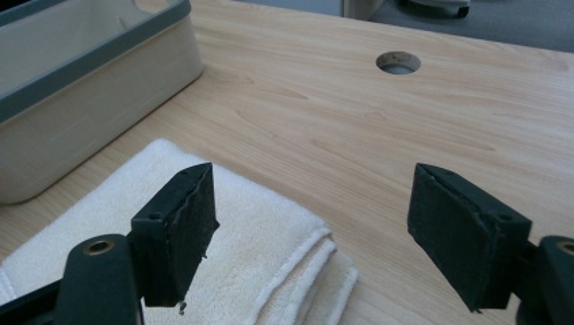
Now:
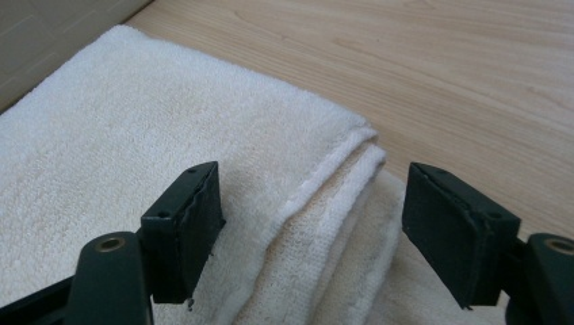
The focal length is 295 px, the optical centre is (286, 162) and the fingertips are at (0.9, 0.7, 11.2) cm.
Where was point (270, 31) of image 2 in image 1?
[264, 130]
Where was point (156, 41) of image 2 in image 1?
[187, 156]
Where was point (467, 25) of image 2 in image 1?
[408, 134]
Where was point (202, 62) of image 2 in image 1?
[220, 175]
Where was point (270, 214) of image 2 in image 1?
[262, 286]
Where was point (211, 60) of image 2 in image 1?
[226, 173]
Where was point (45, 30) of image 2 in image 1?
[93, 126]
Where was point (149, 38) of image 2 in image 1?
[182, 153]
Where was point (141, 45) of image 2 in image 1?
[177, 159]
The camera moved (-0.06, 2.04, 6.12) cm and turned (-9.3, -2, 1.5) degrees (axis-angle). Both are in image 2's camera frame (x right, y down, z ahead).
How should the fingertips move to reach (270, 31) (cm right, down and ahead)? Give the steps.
Match in image 1: (264, 130)
Lens distortion: small
Corrected for the turn = (264, 130) rotated by (9.3, 2, -1.5) degrees = (272, 81)
Shift in y = 81 - 31 = 50 px
Pixels from centre = 81 - 162 = -81 px
Depth = (focal length × move down - pixels from centre × move ahead) / shift = (295 × 2.04 - (-81) × 6.12) / 50 = (601.8 - (-495.72)) / 50 = 1097.52 / 50 = 22.0 cm
Right of the camera = (x - centre x) × depth / focal length = (270 - 286) × 22.0 / 295 = -1.2 cm
Down from the camera = (y - centre y) × depth / focal length = (31 - 162) × 22.0 / 295 = -9.8 cm
From the fingertips = (right, down, depth) - fingertips = (-1.2, -9.8, 22.0) - (0.9, 0.7, 11.2) = (-2.1, -10.5, 10.8) cm
Between the fingers? no
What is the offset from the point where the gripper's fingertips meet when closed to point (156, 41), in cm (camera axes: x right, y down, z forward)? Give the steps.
Match in image 1: (187, 156)
Lens distortion: small
Corrected for the turn = (187, 156) rotated by (9.3, 2, -1.5) degrees = (196, 110)
Shift in y = 110 - 41 = 69 px
Pixels from centre = 110 - 162 = -52 px
Depth = (focal length × move down - pixels from centre × move ahead) / shift = (295 × 2.04 - (-52) × 6.12) / 69 = (601.8 - (-318.24)) / 69 = 920.04 / 69 = 13.3 cm
Right of the camera = (x - centre x) × depth / focal length = (156 - 286) × 13.3 / 295 = -5.9 cm
Down from the camera = (y - centre y) × depth / focal length = (41 - 162) × 13.3 / 295 = -5.5 cm
From the fingertips = (right, down, depth) - fingertips = (-5.9, -5.5, 13.3) - (0.9, 0.7, 11.2) = (-6.8, -6.2, 2.1) cm
Between the fingers? no
